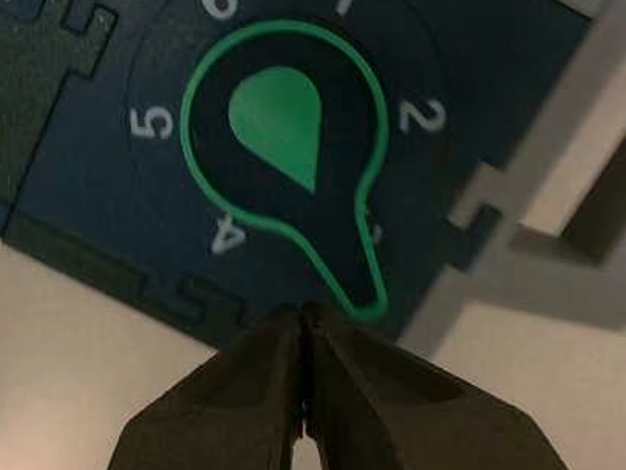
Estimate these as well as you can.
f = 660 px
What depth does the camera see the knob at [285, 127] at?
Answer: 5.1 in
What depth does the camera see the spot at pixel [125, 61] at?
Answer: 5.8 in
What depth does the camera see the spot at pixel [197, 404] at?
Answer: 3.5 in
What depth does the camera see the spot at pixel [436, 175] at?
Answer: 6.1 in
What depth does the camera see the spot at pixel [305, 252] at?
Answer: 6.2 in
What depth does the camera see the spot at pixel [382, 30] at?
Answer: 5.7 in
